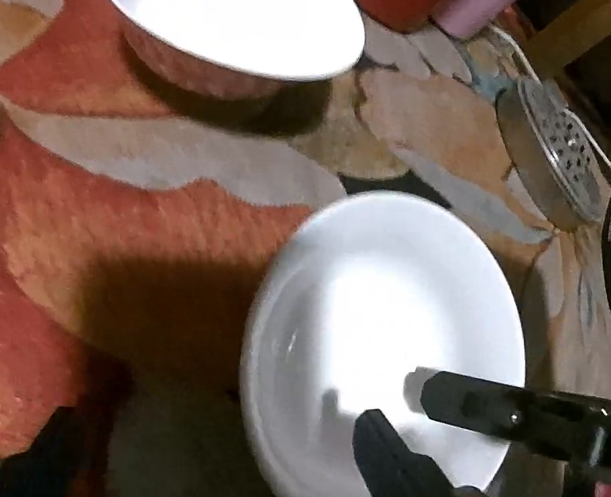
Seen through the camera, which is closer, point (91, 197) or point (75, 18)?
point (91, 197)

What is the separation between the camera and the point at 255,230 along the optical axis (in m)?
0.163

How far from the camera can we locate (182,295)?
0.459 ft

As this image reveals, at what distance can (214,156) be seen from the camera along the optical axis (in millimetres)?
165

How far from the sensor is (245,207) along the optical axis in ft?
0.538

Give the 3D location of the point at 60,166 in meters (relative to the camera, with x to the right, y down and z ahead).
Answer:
(-0.089, -0.034, 0.132)

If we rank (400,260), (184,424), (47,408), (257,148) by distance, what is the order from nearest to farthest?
1. (47,408)
2. (184,424)
3. (400,260)
4. (257,148)

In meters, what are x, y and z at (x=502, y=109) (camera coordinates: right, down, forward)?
(0.169, -0.119, 0.306)

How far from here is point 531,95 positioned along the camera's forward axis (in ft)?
0.959

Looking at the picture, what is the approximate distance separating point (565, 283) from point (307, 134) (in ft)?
0.812

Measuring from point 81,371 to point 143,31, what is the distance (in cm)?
11.3

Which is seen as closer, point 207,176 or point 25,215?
point 25,215

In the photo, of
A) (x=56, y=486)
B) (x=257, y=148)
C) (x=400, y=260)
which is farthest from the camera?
(x=257, y=148)

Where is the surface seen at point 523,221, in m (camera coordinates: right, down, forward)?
(0.163, -0.025, 0.278)

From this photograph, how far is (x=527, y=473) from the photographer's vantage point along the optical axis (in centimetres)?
20.9

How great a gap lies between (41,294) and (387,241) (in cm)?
12.2

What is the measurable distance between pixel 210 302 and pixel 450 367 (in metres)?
0.098

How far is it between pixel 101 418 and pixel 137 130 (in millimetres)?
111

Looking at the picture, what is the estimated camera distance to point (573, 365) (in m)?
0.270

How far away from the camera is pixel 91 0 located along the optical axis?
16.4cm

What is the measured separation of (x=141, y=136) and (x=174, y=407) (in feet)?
0.345

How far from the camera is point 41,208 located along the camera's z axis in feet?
0.407

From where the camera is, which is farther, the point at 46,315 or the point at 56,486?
the point at 46,315
